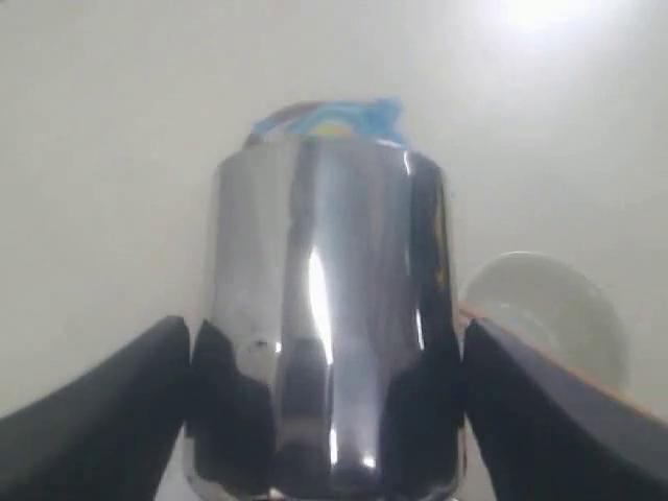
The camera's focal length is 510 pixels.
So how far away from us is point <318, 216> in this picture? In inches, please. ~3.8in
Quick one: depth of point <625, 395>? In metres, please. ~0.390m
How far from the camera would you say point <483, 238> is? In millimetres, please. ~442mm
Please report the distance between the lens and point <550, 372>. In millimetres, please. ~87mm
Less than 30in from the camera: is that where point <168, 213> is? yes
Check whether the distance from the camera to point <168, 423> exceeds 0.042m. yes
